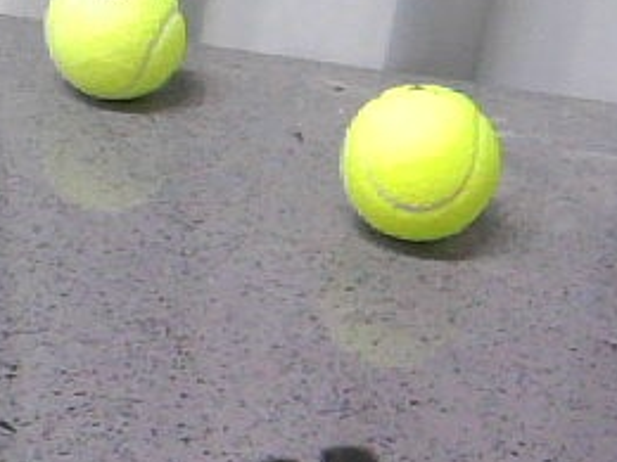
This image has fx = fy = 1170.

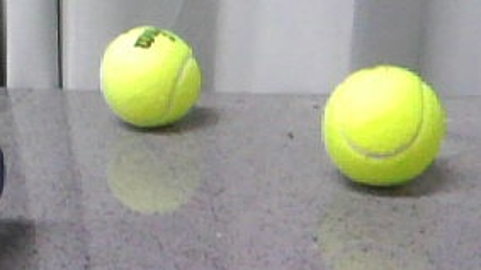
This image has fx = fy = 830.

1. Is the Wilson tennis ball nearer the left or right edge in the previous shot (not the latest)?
Right
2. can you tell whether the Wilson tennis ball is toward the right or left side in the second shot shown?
Right
